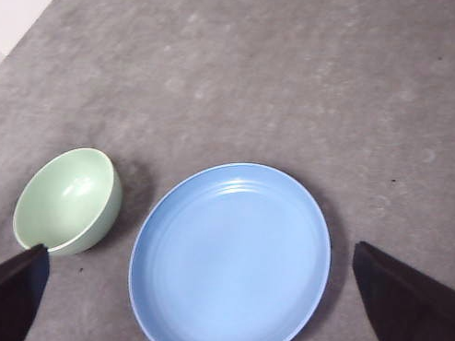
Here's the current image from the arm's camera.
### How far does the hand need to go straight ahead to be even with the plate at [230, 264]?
It's 0.235m.

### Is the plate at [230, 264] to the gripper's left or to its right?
Hmm, right.

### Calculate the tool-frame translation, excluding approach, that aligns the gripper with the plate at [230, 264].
You'd move 0.029m right and 0.173m down.

